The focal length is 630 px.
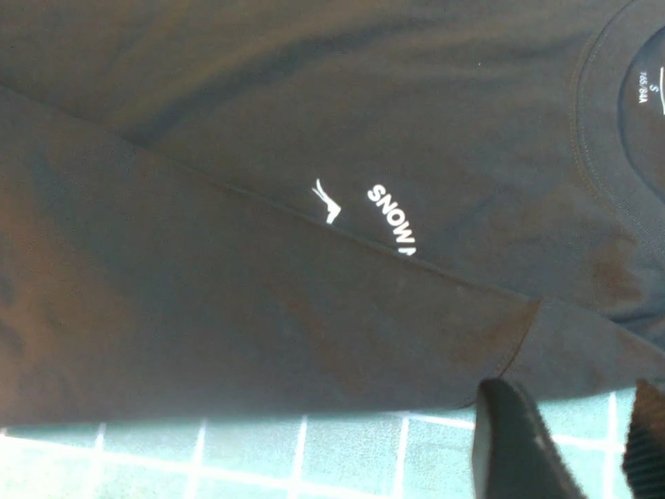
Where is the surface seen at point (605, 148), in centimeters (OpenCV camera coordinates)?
(14.4, -5.3, 33.0)

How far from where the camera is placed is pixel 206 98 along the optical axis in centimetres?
34.8

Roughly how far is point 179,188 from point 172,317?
0.069 m

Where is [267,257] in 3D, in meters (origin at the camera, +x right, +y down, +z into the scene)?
(-0.033, 0.004, 0.325)

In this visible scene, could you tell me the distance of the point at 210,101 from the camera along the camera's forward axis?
34.7 centimetres

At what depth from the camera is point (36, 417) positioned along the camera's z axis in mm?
310

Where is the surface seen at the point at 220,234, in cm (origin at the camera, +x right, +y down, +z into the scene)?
(-5.8, -0.8, 32.9)

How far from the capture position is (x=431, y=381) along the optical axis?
30.5 cm

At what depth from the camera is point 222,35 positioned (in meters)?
0.357

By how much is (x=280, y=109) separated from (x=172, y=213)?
81 mm

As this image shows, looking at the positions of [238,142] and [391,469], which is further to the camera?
[238,142]

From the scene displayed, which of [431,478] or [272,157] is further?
[272,157]

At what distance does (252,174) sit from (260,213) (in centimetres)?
2.2

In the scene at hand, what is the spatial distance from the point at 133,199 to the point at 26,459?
137mm

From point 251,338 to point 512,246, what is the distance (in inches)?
5.53

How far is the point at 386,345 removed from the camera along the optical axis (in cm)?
31.1

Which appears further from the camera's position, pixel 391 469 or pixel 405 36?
pixel 405 36

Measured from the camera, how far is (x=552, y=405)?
300 millimetres

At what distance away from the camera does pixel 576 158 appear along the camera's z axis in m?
0.330

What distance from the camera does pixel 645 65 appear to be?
0.341 meters

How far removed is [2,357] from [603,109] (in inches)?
13.20
